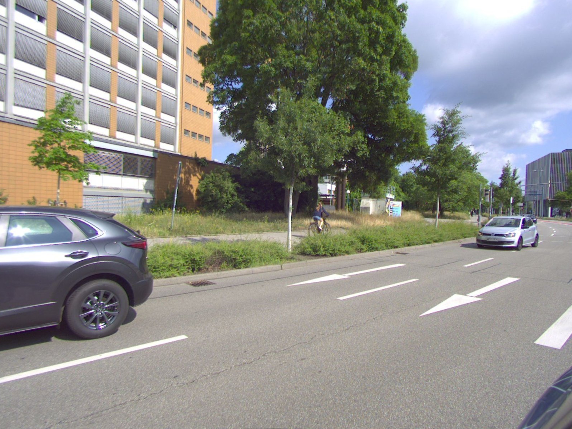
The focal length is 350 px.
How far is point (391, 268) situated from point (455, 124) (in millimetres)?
12106

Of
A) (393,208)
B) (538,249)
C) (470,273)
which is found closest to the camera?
(470,273)

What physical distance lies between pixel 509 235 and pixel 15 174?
23.2m

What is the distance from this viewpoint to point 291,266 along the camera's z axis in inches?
382

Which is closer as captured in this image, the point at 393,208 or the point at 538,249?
the point at 538,249

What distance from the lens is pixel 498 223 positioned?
17.4 metres

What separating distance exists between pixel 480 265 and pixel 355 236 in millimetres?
4240

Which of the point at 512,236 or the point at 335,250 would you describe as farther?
the point at 512,236

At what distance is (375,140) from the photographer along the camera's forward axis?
23767 millimetres

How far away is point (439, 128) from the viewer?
62.3 feet

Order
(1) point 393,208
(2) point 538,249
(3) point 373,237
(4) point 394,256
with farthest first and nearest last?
1. (1) point 393,208
2. (2) point 538,249
3. (3) point 373,237
4. (4) point 394,256

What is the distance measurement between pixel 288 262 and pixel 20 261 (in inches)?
263

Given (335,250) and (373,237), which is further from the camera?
(373,237)

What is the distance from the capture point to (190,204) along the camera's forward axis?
96.5ft

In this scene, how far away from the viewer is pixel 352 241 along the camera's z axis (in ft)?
41.3

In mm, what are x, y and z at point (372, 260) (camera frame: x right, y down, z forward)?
(2692, 1393, 11180)

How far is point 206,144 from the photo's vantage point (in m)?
53.0

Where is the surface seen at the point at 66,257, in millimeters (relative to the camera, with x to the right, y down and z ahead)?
(-2485, 464, 3956)

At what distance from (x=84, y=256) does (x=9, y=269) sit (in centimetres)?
70

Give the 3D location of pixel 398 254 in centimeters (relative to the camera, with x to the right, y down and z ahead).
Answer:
(400, 138, 1277)

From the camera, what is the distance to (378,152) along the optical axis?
2497 centimetres

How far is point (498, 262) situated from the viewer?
11132 millimetres

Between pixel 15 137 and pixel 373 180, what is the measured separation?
75.8 ft
